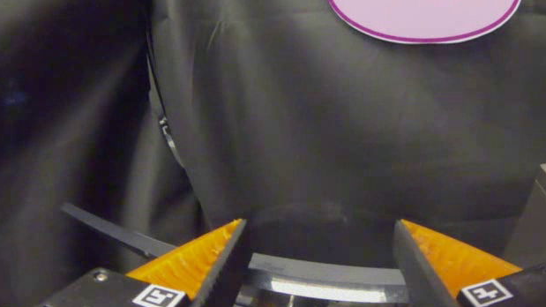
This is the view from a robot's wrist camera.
Operator: Not the pixel distance, the real one: how far is pixel x=390, y=160 from pixel x=418, y=205 in cm?
Robot: 7.5 cm
Operator: What's the distance from my viewpoint to pixel x=167, y=184 in cm?
Robot: 40.6 cm
Operator: Which lies at the greater depth: pixel x=161, y=94 or pixel x=390, y=160?
Robot: pixel x=161, y=94
Operator: What's the z-distance of pixel x=418, y=205 from the camera in cm?
Robot: 30.3 cm
Operator: Camera distance of pixel x=311, y=123 in cm?
Robot: 31.3 cm
Operator: Please tell me whether pixel x=519, y=198 or pixel x=95, y=91 is farther from the camera.
Robot: pixel x=95, y=91
Operator: How far is pixel x=95, y=91 located from pixel x=519, y=198 in cm?
Robot: 56.2 cm
